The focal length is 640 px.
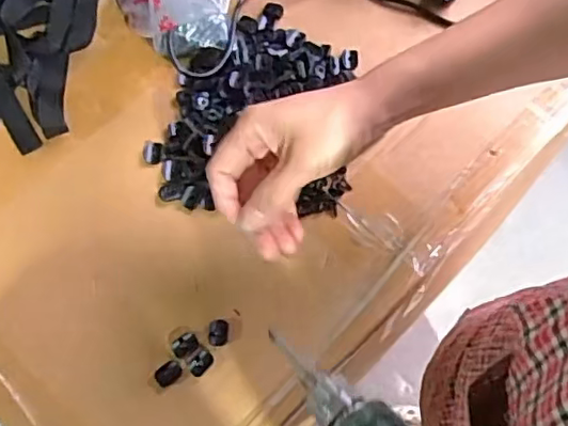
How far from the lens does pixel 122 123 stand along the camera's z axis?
561mm

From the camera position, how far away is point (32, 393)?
48.8 centimetres

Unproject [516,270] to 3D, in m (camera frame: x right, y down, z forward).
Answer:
(0.500, 0.124, 1.351)

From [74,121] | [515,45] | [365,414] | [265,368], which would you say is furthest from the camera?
[74,121]

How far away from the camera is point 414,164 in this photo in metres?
0.527

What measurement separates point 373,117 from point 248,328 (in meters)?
0.194

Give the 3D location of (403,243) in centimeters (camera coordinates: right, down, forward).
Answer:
(9.4, 2.5, 50.1)

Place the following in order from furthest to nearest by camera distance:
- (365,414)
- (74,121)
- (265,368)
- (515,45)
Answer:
(74,121) → (265,368) → (515,45) → (365,414)

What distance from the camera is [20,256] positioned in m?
0.515

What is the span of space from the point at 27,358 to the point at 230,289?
0.529ft

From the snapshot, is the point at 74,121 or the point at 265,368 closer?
the point at 265,368

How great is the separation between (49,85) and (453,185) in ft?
1.169

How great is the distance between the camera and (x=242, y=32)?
0.579 m

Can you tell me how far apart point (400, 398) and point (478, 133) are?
0.850m

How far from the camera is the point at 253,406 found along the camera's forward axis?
0.466 m

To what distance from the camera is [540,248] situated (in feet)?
4.494

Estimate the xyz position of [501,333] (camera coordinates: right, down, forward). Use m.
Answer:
(0.173, 0.096, 0.500)

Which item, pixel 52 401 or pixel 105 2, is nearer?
pixel 52 401

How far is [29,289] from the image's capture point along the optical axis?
0.510 meters

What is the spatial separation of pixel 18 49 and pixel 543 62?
1.416 ft

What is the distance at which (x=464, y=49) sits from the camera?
0.392m

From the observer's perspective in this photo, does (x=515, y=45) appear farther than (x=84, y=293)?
No

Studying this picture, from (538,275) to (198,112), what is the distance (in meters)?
1.022
